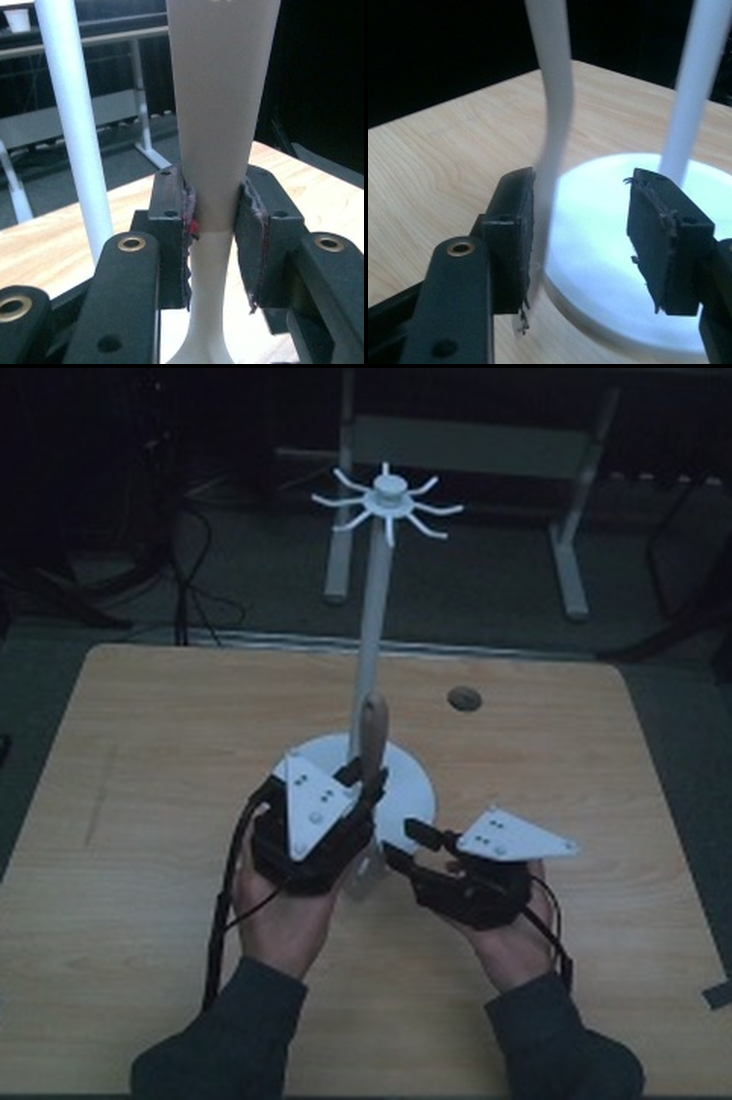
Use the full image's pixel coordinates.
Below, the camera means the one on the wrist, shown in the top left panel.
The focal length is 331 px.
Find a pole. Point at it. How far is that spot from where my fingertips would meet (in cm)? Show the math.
Where the fingertips would meet: pixel (208, 203), depth ≈ 11.4 cm
Pole: pixel (74, 114), depth ≈ 19.1 cm
Ahead = object depth − fingertip depth = 19.1 − 11.4 = 7.7 cm
Right of the fingertips ≈ -7.1 cm
Down from the fingertips ≈ -4.7 cm
Distance = √(ahead² + right² + down²) = √(7.7² + (-7.1)² + (-4.7)²) = 11.5 cm
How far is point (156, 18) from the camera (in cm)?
111.1
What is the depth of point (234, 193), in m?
0.091
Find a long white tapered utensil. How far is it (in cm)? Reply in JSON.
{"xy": [220, 114], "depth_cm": 7.5}
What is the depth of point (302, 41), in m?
1.421
